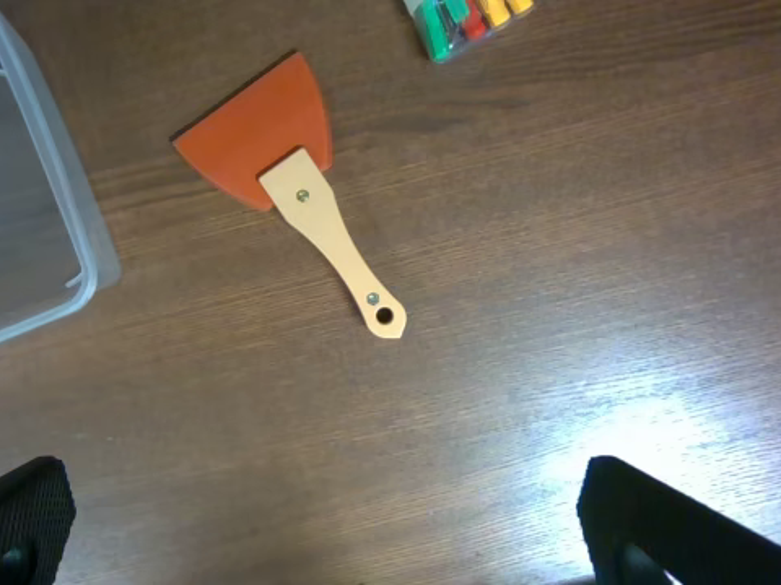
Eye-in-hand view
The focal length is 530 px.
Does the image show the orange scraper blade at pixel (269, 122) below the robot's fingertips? no
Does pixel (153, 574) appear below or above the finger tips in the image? below
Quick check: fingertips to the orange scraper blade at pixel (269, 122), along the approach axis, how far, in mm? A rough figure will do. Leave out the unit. 270
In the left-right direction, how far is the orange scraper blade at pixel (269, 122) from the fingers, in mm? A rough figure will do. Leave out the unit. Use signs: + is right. -32
